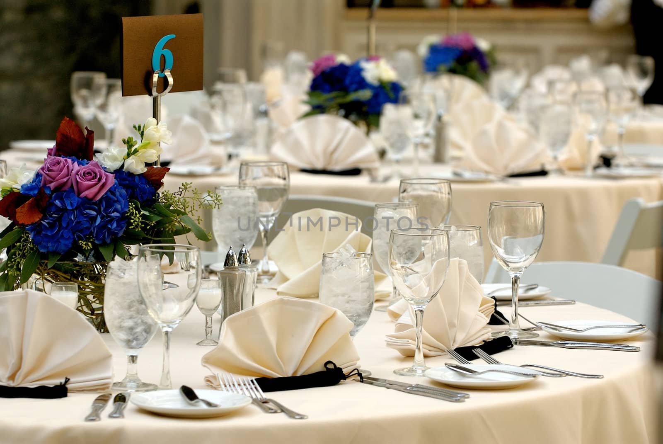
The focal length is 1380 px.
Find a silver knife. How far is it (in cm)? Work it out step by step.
Position in the image: (577, 344)
Endpoints: (513, 340), (639, 348)
Apparent span = sqrt((639 - 513)^2 + (348 - 340)^2) = 126 px
True span: about 17.9 cm
Distance from the camera = focal length * true span / apparent span = 1380 * 17.9 / 126 = 196.0 cm
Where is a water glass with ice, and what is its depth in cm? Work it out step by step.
Position in the image: (127, 319)
Endpoints: (119, 259), (138, 391)
Apparent span = sqrt((138 - 119)^2 + (391 - 259)^2) = 133 px
True span: about 16.5 cm
Distance from the camera = focal length * true span / apparent span = 1380 * 16.5 / 133 = 171.2 cm
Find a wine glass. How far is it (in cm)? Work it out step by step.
Position in the image: (418, 277)
Endpoints: (414, 375), (419, 229)
Apparent span = sqrt((419 - 414)^2 + (375 - 229)^2) = 146 px
True span: about 18.9 cm
Distance from the camera = focal length * true span / apparent span = 1380 * 18.9 / 146 = 178.6 cm
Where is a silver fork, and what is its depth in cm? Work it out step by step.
Position in the image: (535, 365)
Endpoints: (475, 354), (601, 377)
Apparent span = sqrt((601 - 475)^2 + (377 - 354)^2) = 128 px
True span: about 17.4 cm
Distance from the camera = focal length * true span / apparent span = 1380 * 17.4 / 128 = 187.6 cm
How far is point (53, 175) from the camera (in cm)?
187.6
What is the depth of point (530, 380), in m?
1.73
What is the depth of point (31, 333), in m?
1.72
